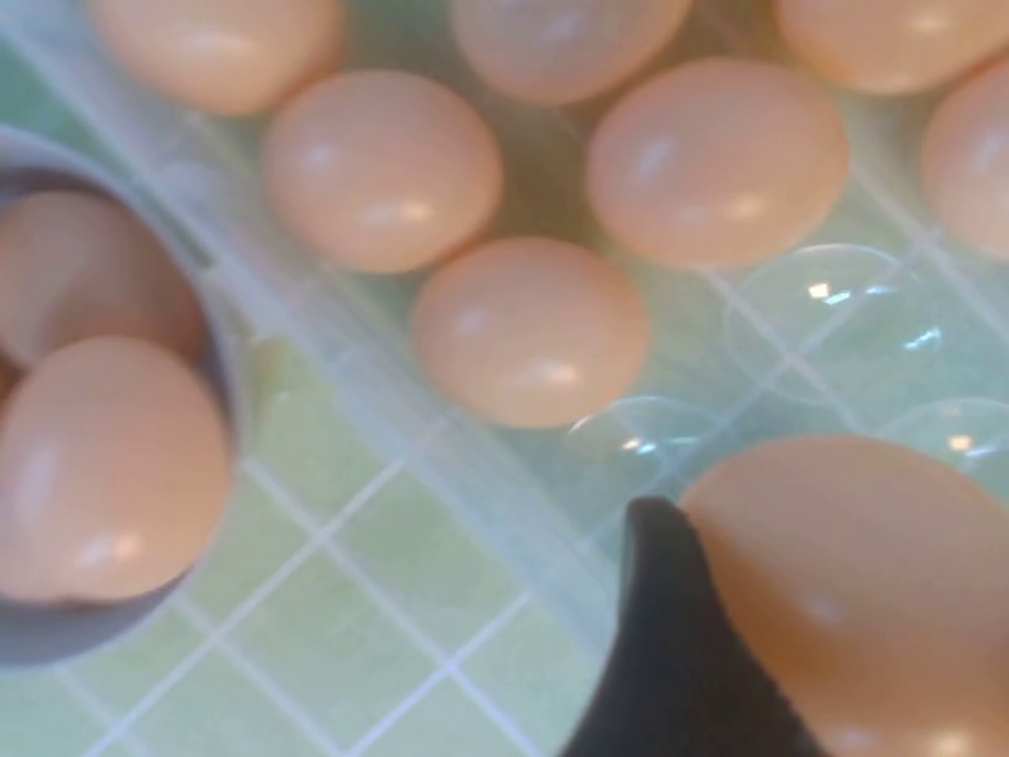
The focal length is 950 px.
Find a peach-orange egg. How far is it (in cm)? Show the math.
Location: (218, 55)
Edges: (115, 57), (338, 57)
Size in pixels = 338 − 115 = 223 px
Real size ≈ 4.7 cm
Distance = focal length × real size ÷ size in pixels = 950 × 4.7 ÷ 223 = 20.0 cm
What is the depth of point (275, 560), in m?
0.256
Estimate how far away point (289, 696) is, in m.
0.261
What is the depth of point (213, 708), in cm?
26.3
